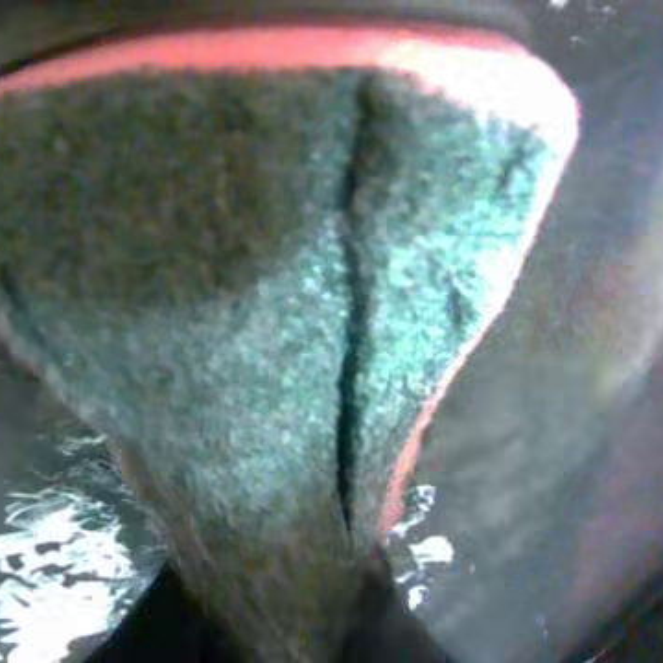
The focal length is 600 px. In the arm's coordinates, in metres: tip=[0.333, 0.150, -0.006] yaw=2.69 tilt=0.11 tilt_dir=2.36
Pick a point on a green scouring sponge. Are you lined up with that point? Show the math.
Green scouring sponge: pixel (231, 277)
Spot straight below the gripper: (264, 540)
Gap right in the picture: about -0.005 m
Gap up in the picture: about 0.053 m
Picture right, in the arm's axes = (cos(yaw), sin(yaw)) = (cos(2.69), sin(2.69)) = (-0.900, 0.436)
Picture up, in the arm's axes = (-sin(yaw), cos(yaw)) = (-0.436, -0.900)
Move = gap right * picture right + gap up * picture up = -0.005 * (-0.900, 0.436) + 0.053 * (-0.436, -0.900) = (-0.019, -0.050) m
Goal = tip + move = (0.333, 0.150) + (-0.019, -0.050) = (0.314, 0.100) m
Distance to move = sqrt((-0.019)^2 + (-0.050)^2) = 0.053 m
Lined up (within 0.02 m)? 0.053 >= 0.02, so no
